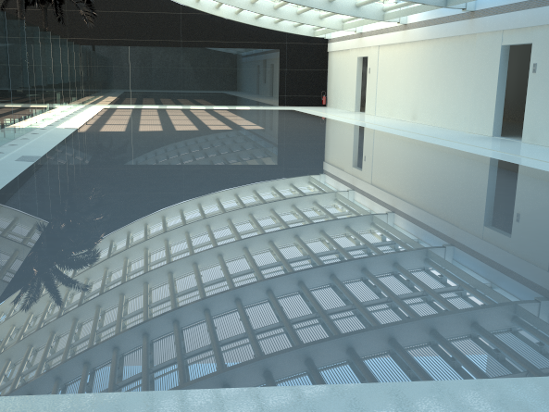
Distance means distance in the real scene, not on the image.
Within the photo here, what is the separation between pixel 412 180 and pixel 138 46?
2854 cm

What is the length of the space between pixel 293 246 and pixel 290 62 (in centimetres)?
3481

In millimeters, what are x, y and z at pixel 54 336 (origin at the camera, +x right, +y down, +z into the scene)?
(-1288, 758, 4644)

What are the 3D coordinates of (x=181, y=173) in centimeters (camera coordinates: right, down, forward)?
(-145, -49, 1282)

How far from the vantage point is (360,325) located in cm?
498

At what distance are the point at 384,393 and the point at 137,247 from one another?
3.82 metres

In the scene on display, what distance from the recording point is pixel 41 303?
5.34m

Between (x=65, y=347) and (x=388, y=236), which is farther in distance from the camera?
(x=388, y=236)

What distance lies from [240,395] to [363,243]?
3.93 meters

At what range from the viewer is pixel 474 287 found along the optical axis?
5.99 metres

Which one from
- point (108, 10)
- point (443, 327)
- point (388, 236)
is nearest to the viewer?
point (443, 327)

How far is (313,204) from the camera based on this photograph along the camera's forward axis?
992cm

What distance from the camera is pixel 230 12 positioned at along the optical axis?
40.1 metres

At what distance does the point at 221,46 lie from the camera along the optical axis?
40783mm

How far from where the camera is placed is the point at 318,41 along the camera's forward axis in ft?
136

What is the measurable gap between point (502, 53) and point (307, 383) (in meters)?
18.9

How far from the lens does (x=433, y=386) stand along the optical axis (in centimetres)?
395

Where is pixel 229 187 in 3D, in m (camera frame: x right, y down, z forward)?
(-0.63, -0.24, 11.30)

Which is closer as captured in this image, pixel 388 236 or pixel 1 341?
pixel 1 341

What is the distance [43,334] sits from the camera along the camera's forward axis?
4675mm

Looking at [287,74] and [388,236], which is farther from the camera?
[287,74]

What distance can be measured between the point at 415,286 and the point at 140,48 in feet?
114

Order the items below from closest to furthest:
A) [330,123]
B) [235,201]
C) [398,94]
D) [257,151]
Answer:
1. [235,201]
2. [257,151]
3. [330,123]
4. [398,94]
